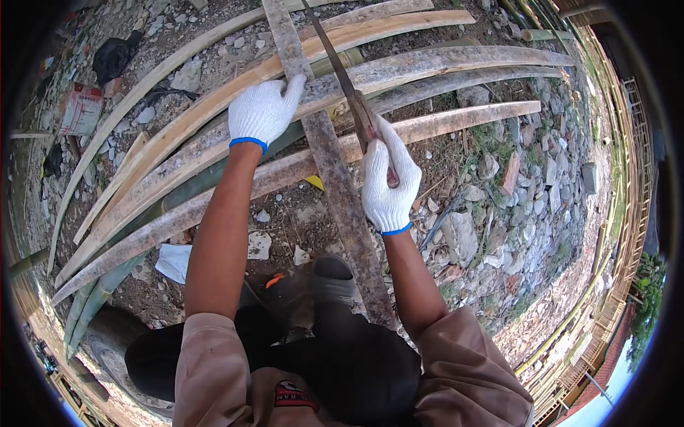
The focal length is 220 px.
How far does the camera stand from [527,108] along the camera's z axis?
495 mm

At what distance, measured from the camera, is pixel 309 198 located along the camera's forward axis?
49.1cm

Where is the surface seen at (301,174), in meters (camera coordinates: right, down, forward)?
(-0.065, -0.062, 0.379)

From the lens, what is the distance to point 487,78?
1.479 ft

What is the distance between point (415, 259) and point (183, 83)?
63.6cm

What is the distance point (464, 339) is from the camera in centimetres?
24.1

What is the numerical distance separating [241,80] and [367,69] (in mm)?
244

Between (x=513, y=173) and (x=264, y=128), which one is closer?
(x=264, y=128)

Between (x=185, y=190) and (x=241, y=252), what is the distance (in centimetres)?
21.6

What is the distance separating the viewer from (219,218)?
0.23 m

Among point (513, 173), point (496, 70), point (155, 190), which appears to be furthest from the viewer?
point (513, 173)

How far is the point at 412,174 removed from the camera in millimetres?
263

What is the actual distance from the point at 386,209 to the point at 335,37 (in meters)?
0.37

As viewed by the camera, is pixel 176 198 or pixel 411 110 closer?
pixel 176 198

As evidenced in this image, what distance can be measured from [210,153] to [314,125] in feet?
0.58

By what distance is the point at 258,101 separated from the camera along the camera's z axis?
0.873ft

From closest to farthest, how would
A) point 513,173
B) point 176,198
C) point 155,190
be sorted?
point 155,190 → point 176,198 → point 513,173

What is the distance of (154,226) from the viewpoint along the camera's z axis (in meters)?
0.33

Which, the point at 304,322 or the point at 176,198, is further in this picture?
the point at 304,322

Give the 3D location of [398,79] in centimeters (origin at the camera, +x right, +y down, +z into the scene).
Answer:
(10.2, -22.7, 32.0)

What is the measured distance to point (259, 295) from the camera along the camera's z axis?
0.53m

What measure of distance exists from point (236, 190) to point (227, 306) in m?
0.14

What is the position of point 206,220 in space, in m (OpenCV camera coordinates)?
(-0.160, 0.012, 0.230)
